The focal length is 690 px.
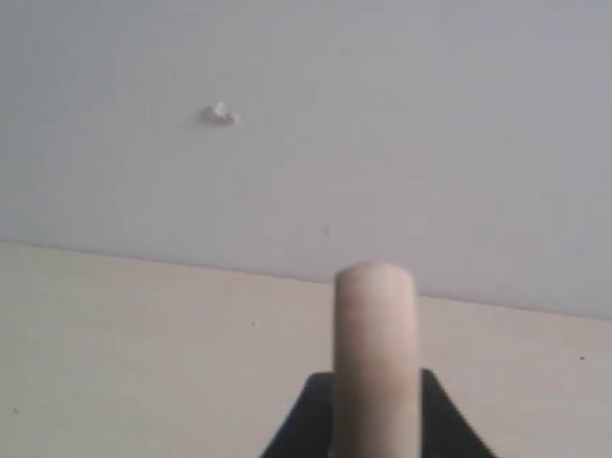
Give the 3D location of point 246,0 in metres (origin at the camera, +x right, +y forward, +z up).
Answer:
(-0.040, 0.481, 0.157)

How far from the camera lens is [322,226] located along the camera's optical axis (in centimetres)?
53.1

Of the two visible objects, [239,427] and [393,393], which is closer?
[393,393]

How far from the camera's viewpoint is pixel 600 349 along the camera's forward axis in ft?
1.536

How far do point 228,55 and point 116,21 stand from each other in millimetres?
83

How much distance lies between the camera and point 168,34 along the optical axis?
1.645 feet

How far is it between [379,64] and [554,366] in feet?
0.777

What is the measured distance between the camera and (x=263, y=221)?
1.770ft

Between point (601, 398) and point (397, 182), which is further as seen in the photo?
point (397, 182)

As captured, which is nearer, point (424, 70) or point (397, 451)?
point (397, 451)

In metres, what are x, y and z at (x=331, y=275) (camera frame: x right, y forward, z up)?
(0.021, 0.544, -0.037)

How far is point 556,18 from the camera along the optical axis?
44.1 cm

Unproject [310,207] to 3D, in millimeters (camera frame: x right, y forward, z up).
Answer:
(4, 527, 17)

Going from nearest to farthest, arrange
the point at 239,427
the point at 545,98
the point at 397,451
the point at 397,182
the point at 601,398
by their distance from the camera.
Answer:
the point at 397,451, the point at 239,427, the point at 601,398, the point at 545,98, the point at 397,182

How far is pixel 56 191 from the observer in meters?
0.566

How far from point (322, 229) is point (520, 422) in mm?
210

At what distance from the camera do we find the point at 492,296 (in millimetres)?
522

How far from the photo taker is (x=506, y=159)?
482 mm

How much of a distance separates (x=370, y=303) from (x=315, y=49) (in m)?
0.418

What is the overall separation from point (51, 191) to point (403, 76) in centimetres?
29.4

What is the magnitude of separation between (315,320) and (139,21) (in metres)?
0.246

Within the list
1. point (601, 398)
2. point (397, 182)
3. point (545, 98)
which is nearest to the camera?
point (601, 398)

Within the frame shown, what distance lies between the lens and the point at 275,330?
18.95 inches
